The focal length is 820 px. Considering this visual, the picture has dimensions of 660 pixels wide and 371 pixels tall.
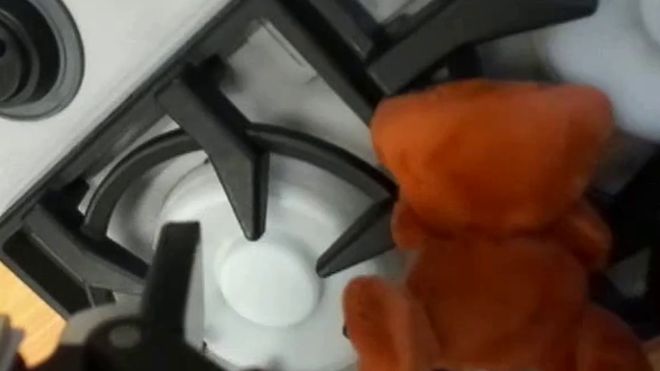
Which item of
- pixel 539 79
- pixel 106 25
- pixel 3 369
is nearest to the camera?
pixel 3 369

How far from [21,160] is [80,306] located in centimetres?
5.2

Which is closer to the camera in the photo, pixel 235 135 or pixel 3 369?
pixel 3 369

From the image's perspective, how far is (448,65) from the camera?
189 millimetres

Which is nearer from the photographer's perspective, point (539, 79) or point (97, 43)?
point (539, 79)

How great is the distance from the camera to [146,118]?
0.729 ft

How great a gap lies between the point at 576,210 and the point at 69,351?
0.349ft

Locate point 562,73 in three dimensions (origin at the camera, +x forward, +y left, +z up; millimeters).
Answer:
(189, -53, 26)

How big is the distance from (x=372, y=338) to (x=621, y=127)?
79mm

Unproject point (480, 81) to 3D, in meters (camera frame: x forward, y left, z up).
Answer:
(0.175, -0.032, 0.022)

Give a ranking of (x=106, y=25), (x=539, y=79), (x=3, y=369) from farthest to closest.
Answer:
(x=106, y=25), (x=539, y=79), (x=3, y=369)

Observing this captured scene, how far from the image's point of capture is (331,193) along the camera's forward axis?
218 mm

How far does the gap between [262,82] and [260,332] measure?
0.267ft

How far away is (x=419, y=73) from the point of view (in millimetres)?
188

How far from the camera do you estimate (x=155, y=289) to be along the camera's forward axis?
0.128 meters

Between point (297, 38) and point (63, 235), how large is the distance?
0.098 meters

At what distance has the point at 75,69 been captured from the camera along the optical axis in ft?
0.743

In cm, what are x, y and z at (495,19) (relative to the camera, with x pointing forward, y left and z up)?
(17.6, -3.5, 3.5)

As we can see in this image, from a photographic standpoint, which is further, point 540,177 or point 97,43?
point 97,43

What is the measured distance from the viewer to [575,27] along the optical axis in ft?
0.598

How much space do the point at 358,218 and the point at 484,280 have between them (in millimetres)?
57

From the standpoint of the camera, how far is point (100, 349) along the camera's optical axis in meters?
0.109

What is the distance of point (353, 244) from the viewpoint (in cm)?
21.5
